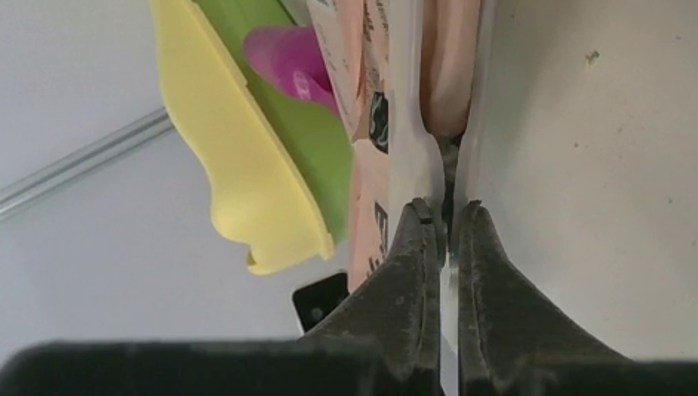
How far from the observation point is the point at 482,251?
0.110 metres

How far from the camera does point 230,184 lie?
586 mm

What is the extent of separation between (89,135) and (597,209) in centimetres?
88.5

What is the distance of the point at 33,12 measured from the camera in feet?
2.447

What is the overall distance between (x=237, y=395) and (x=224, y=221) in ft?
1.868

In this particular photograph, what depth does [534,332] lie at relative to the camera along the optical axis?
7.7 cm

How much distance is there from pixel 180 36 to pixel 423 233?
0.544m

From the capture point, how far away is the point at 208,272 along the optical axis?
39.41 inches

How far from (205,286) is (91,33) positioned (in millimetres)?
387

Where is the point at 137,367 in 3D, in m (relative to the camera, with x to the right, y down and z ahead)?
(-0.011, 0.009, 0.036)

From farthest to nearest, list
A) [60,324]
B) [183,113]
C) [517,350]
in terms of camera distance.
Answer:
[60,324] → [183,113] → [517,350]

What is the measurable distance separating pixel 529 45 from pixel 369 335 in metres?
0.183

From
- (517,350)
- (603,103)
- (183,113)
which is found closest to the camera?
(517,350)

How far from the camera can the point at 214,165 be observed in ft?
1.934

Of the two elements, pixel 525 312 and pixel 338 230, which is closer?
pixel 525 312

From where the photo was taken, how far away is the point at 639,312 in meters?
0.275

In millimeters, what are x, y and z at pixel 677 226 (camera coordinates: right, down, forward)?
(114, 10, 208)

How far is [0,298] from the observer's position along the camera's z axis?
1.003 meters

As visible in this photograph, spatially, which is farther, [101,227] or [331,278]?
[101,227]

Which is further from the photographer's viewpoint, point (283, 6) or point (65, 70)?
point (65, 70)

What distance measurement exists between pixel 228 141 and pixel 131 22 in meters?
0.343

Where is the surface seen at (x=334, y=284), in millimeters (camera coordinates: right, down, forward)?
(-8, 56, 438)

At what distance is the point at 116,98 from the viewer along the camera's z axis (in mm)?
956
